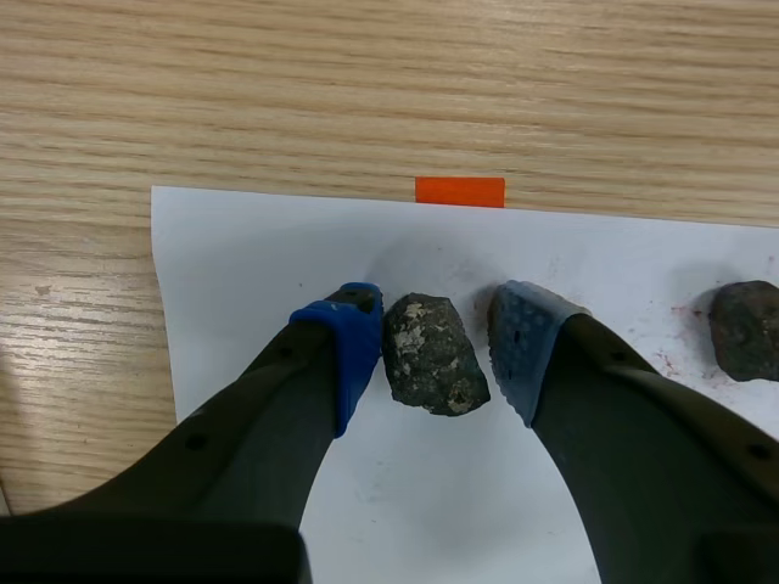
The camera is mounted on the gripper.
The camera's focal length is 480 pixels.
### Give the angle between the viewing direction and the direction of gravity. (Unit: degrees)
21

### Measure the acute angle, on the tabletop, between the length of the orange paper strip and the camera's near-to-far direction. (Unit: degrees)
88

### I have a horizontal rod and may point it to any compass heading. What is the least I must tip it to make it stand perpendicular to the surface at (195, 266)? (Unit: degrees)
89

